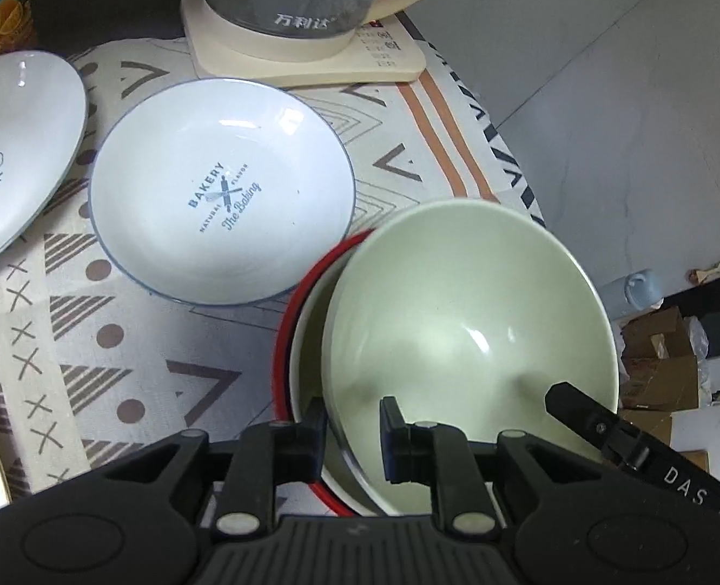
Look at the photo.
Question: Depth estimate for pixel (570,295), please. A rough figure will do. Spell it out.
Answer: Seven inches

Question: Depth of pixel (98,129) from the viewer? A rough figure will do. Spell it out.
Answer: Nine inches

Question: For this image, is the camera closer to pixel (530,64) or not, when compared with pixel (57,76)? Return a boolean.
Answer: False

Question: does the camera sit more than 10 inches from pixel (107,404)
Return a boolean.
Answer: False

